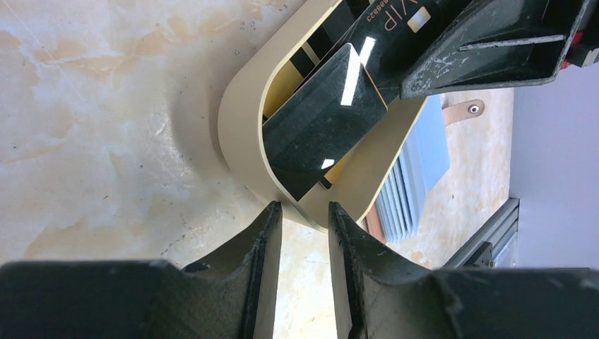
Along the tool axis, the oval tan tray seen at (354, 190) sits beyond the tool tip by 3.4cm.
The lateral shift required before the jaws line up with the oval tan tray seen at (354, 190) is 3.2cm to the right.
